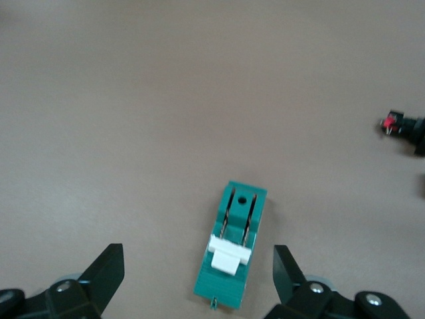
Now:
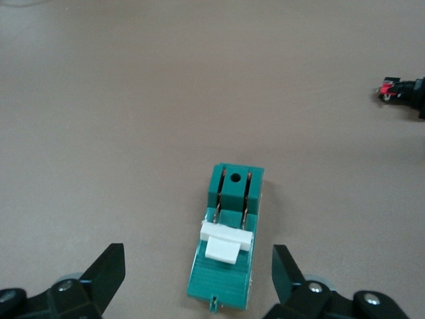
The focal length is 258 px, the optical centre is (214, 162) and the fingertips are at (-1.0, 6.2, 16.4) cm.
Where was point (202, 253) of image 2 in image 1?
[208, 262]
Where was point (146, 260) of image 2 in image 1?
[159, 257]
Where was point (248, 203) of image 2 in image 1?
[250, 223]
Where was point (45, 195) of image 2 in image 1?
[74, 189]
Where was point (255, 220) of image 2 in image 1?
[255, 237]
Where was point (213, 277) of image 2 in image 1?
[216, 282]
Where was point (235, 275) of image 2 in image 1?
[233, 282]
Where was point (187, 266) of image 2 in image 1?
[195, 267]
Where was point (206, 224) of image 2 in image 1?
[213, 239]
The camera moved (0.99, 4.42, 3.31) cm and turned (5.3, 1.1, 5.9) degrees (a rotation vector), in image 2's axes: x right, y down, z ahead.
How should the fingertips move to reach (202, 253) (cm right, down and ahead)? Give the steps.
In image 1: (208, 262)
Lens distortion: small
Without the rotation = (208, 262) rotated by (-5.3, -1.1, -5.9) degrees = (215, 291)
Disparity in y = 291 − 253 = 38 px
Pixels from centre = 291 − 162 = 129 px
Depth = (focal length × move down − pixels from centre × move ahead) ÷ disparity = (258 × 4.42 − 129 × 3.31) ÷ 38 = (1140.36 − 426.99) ÷ 38 = 713.37 ÷ 38 = 18.8 cm
Right of the camera = (x − centre x) × depth ÷ focal length = (202 − 214) × 18.8 ÷ 258 = -0.9 cm
Down from the camera = (y − centre y) × depth ÷ focal length = (253 − 162) × 18.8 ÷ 258 = 6.6 cm
Offset = (right, down, depth) − fingertips = (-0.9, 6.6, 18.8) − (-1.0, 6.2, 16.4) = (0.1, 0.4, 2.4) cm
Between the fingers? no
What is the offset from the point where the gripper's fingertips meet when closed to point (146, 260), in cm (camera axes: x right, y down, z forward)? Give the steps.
In image 1: (159, 257)
Lens distortion: small
Without the rotation = (159, 257) rotated by (-5.3, -1.1, -5.9) degrees = (163, 291)
Disparity in y = 291 − 260 = 31 px
Pixels from centre = 291 − 162 = 129 px
Depth = (focal length × move down − pixels from centre × move ahead) ÷ disparity = (258 × 4.42 − 129 × 3.31) ÷ 31 = (1140.36 − 426.99) ÷ 31 = 713.37 ÷ 31 = 23.0 cm
Right of the camera = (x − centre x) × depth ÷ focal length = (146 − 214) × 23.0 ÷ 258 = -6.1 cm
Down from the camera = (y − centre y) × depth ÷ focal length = (260 − 162) × 23.0 ÷ 258 = 8.7 cm
Offset = (right, down, depth) − fingertips = (-6.1, 8.7, 23.0) − (-1.0, 6.2, 16.4) = (-5.1, 2.5, 6.6) cm
Between the fingers? no
